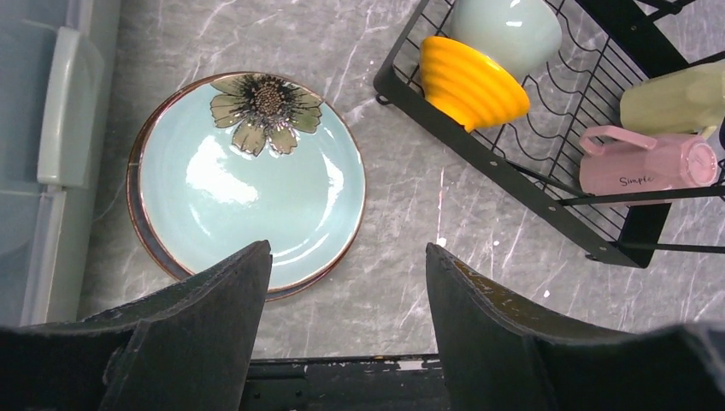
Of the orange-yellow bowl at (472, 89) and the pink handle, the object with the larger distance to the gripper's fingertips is the pink handle.
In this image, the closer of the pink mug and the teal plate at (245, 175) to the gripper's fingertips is the teal plate.
